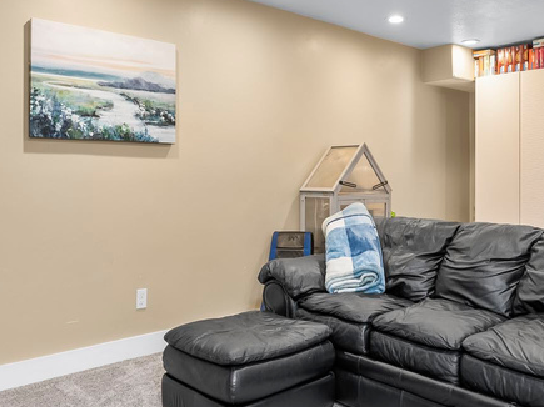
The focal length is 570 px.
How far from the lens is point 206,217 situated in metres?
4.01

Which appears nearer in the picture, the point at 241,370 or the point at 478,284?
the point at 241,370

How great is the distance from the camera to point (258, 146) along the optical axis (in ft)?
14.0

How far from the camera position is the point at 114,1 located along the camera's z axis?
139 inches

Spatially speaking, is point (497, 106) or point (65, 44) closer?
point (65, 44)

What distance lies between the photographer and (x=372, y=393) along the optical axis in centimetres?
260

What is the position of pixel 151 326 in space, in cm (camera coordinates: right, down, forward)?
(-74, 77, 380)

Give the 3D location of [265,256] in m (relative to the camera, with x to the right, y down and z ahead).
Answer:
(-0.02, 0.39, 4.36)

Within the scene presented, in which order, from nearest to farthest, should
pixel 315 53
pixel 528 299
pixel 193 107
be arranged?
pixel 528 299 → pixel 193 107 → pixel 315 53

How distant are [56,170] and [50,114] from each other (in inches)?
12.6

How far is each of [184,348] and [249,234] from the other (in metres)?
1.74

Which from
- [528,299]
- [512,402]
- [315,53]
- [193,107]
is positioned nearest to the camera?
[512,402]

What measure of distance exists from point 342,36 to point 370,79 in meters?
0.50

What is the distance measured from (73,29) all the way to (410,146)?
3327mm

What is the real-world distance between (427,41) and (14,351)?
4186mm

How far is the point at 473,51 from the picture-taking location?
5.47 metres

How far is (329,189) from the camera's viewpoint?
4343mm

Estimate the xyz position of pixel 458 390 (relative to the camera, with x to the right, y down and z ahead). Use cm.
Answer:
(75, 74, 224)

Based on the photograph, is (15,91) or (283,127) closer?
(15,91)

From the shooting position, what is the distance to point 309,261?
332 centimetres

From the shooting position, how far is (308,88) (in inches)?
180

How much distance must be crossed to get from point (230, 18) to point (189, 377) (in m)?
2.57

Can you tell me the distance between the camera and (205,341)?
2506 millimetres
